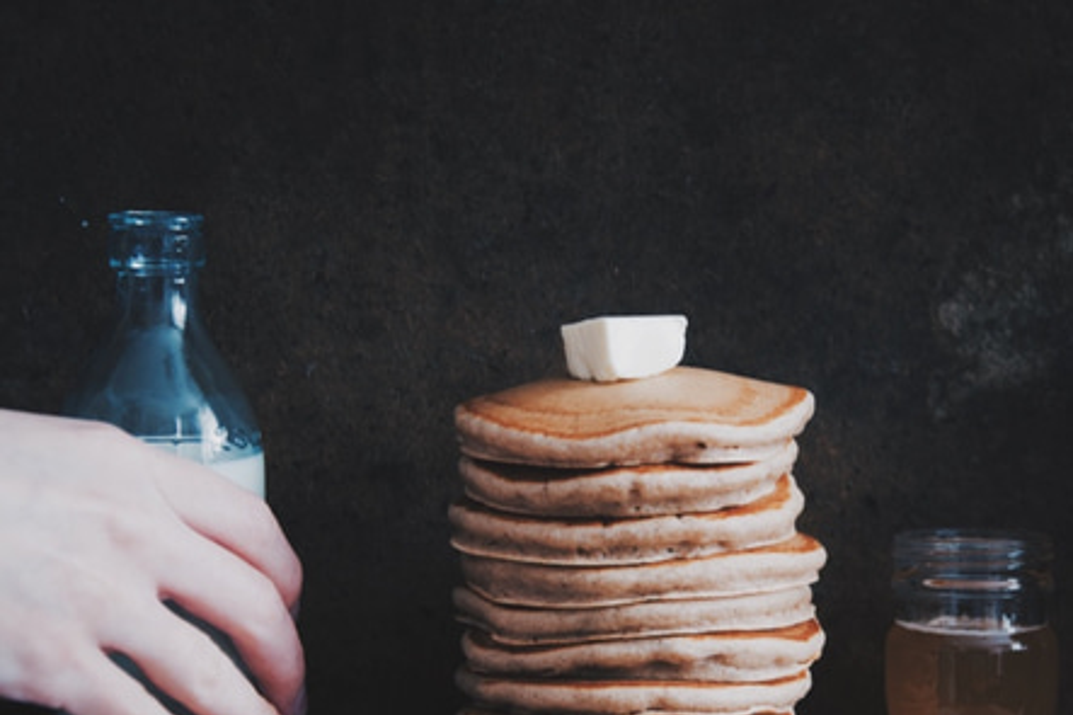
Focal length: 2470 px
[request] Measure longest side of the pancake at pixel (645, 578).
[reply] 113 millimetres
